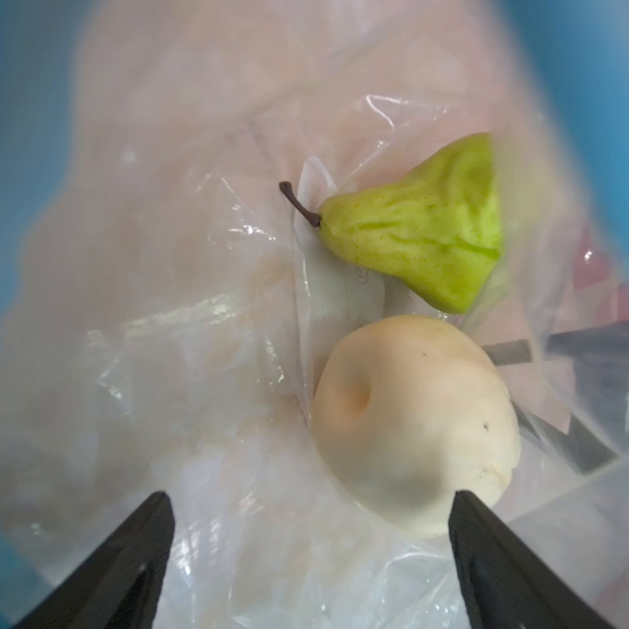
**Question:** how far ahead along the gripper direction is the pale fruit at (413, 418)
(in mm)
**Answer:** 21 mm in the pointing direction.

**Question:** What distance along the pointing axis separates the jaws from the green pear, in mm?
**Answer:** Approx. 65 mm.

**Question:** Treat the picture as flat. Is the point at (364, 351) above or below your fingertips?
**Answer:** In the picture, the point at (364, 351) is above the fingertips.

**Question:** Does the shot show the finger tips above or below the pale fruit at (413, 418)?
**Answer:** In the shot, the finger tips are below the pale fruit at (413, 418).

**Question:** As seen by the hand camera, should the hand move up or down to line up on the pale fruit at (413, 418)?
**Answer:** In the picture, up.

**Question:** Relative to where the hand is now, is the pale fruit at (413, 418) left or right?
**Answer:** That's right.

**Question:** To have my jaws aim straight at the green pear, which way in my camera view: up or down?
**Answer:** I'd say up.

